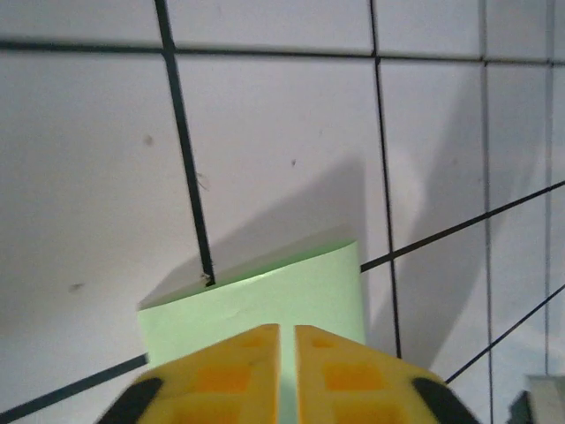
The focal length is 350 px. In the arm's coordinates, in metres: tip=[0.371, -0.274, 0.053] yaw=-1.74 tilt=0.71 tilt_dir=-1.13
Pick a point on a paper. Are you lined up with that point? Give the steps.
Paper: at (266, 296)
Going straight down, the gripper lands at: (215, 297)
Gap right in the picture ~ 0.022 m
Gap up in the picture ~ -0.003 m
Picture right, in the arm's axes = (cos(yaw), sin(yaw)) = (cos(-1.74), sin(-1.74)) = (-0.168, -0.986)
Picture up, in the arm's axes = (-sin(yaw), cos(yaw)) = (0.986, -0.168)
Move = gap right * picture right + gap up * picture up = 0.022 * (-0.168, -0.986) + (-0.003) * (0.986, -0.168) = (-0.007, -0.021) m
New position = tip + move = (0.371, -0.274) + (-0.007, -0.021) = (0.364, -0.295) m
Length of the move = sqrt((-0.007)**2 + (-0.021)**2) = 0.022 m
Lined up (within 0.02 m)? 0.022 >= 0.02, so no
